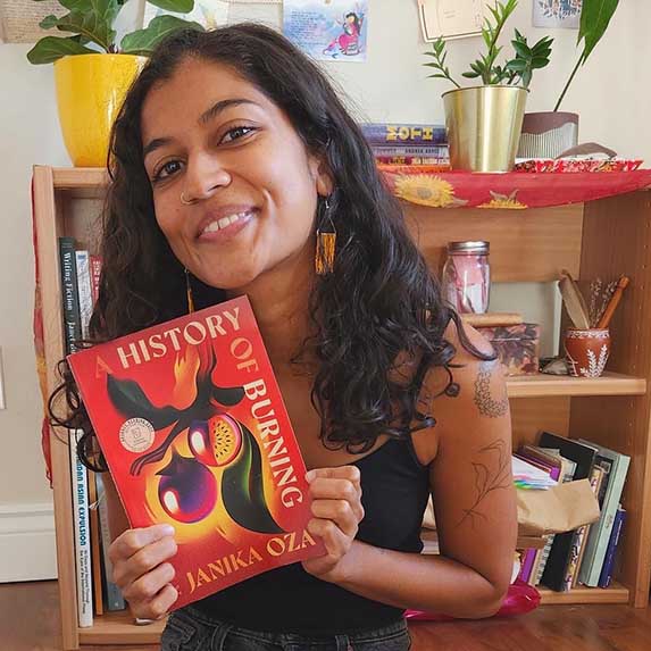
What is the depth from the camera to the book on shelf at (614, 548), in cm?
151.7
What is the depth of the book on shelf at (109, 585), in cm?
141.2
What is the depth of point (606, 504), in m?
1.501
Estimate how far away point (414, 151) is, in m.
1.490
